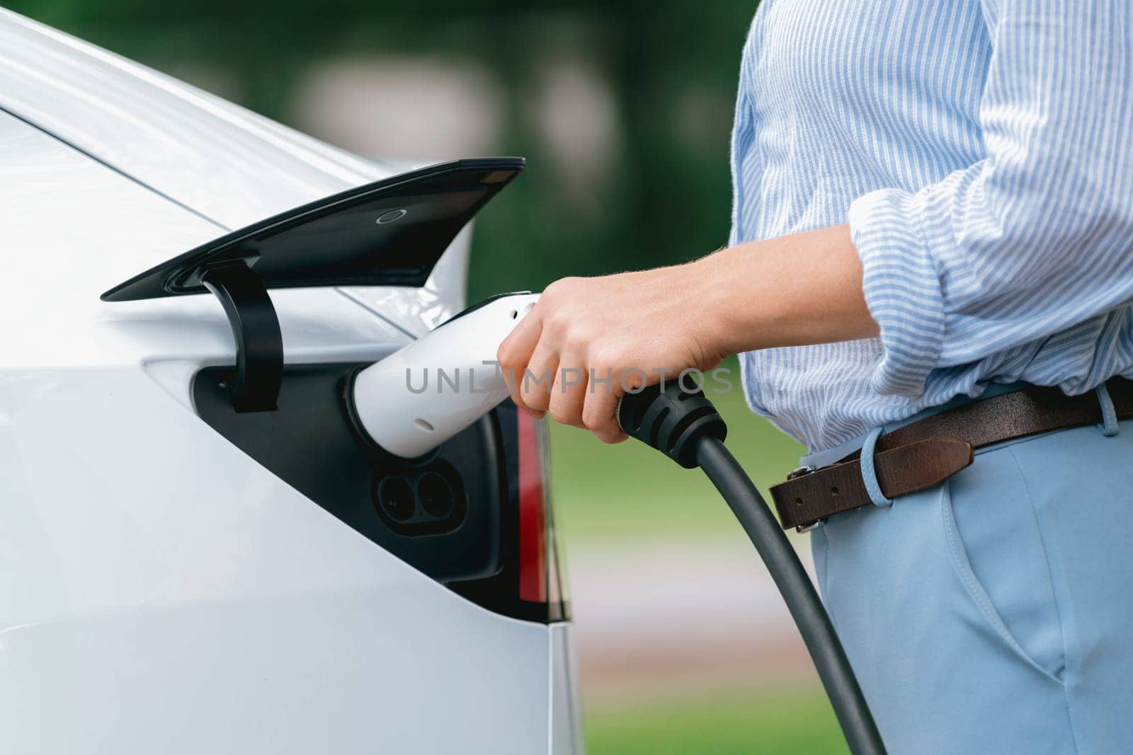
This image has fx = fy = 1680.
**How much further from the camera does the belt buckle at pixel (x=794, y=477) appear to be than the shirt cuff at pixel (x=898, y=289)? Tell me briefly.**
0.189m behind.

**what is distance of the belt loop at pixel (x=869, y=470) to the camera
Tell me briefly.**
1.097m, roughly.

**Depth estimate for the point at (x=272, y=554), please. Tell me briefly.**
Somewhere near 1.096m.

